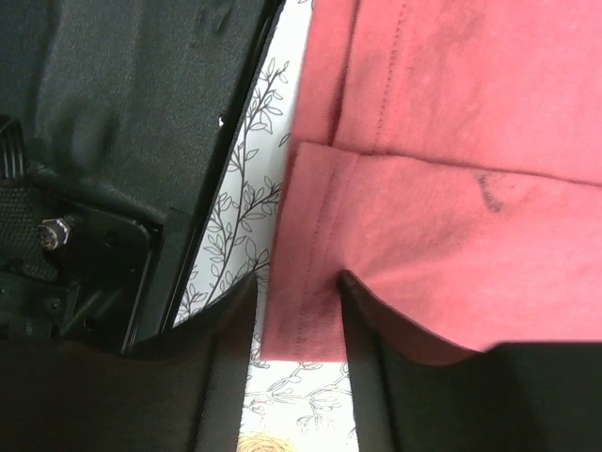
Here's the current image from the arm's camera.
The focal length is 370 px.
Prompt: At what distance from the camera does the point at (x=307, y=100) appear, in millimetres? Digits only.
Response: 128

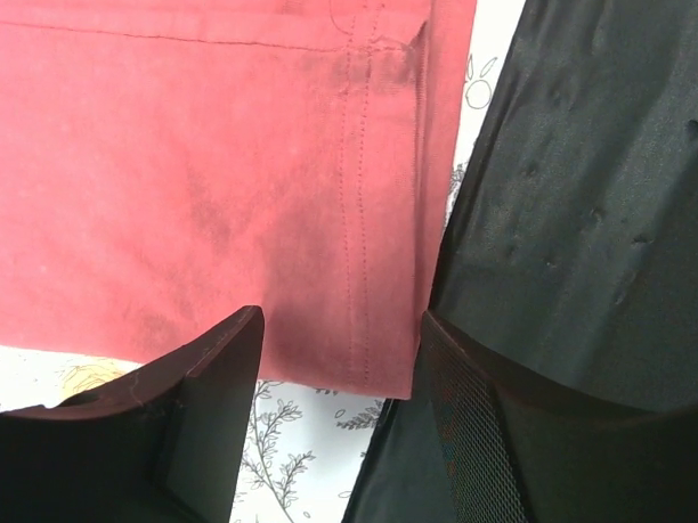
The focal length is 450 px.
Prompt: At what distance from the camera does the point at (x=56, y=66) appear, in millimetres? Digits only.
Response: 143

